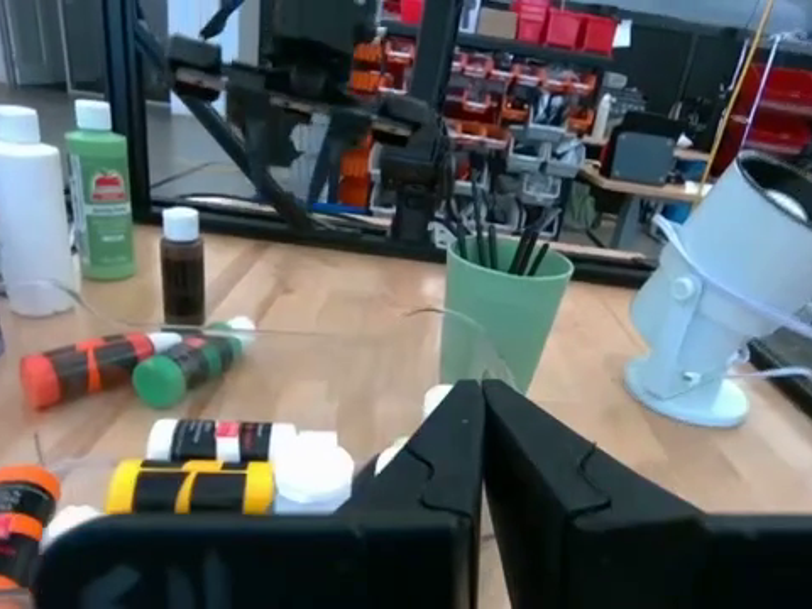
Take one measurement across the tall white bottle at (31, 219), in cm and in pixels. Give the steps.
Actual span ≈ 16.2 cm
Endpoints: (11, 105), (49, 313)
Span in the image = √((49 − 11)² + (313 − 105)²) = 211 px
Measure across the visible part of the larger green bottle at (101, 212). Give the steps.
Actual span ≈ 16.1 cm
Endpoints: (92, 101), (107, 279)
Span in the image = √((107 − 92)² + (279 − 101)²) = 179 px
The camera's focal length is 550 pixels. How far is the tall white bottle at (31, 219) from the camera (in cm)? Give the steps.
Depth = focal length × actual span ÷ span in the image = 550 × 16.2 ÷ 211 = 42.2 cm
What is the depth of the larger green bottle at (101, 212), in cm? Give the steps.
Depth = focal length × actual span ÷ span in the image = 550 × 16.1 ÷ 179 = 49.5 cm
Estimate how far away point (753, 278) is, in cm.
37.1
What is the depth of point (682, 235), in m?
0.411
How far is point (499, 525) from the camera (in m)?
0.088
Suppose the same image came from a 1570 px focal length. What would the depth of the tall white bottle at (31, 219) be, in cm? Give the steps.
Depth = focal length × actual span ÷ span in the image = 1570 × 16.2 ÷ 211 = 120.5 cm
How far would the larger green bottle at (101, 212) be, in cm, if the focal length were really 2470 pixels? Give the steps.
Depth = focal length × actual span ÷ span in the image = 2470 × 16.1 ÷ 179 = 222.2 cm
